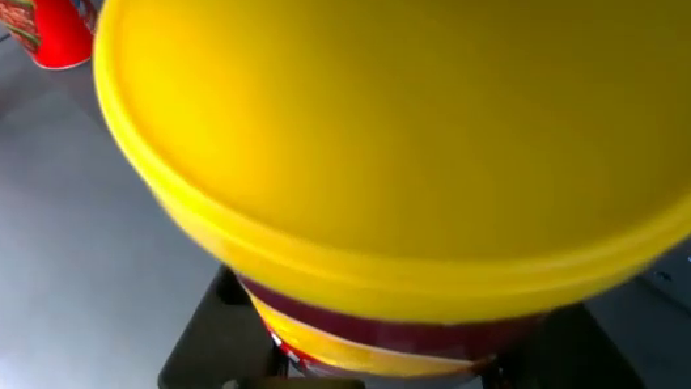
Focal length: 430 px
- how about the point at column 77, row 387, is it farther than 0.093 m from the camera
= Yep
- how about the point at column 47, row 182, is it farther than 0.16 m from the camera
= Yep
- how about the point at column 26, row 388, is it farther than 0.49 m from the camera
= Nope
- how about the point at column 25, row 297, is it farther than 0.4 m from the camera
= Nope
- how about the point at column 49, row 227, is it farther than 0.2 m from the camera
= Yep
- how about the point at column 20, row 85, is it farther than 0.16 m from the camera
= Yep
